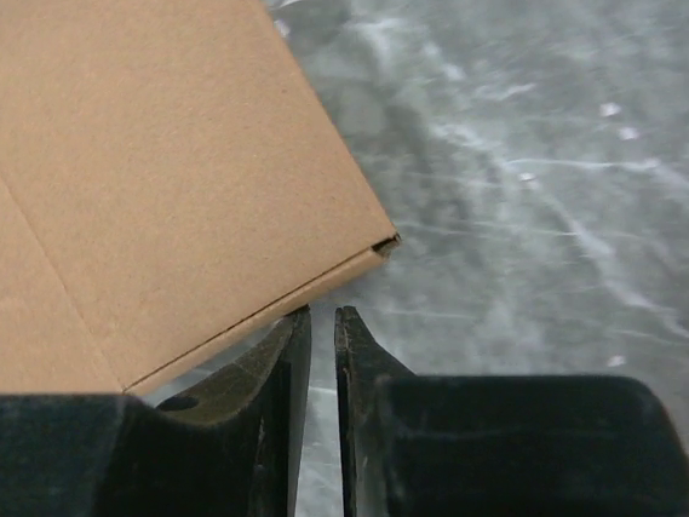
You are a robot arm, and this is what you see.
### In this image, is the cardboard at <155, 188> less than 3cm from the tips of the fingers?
No.

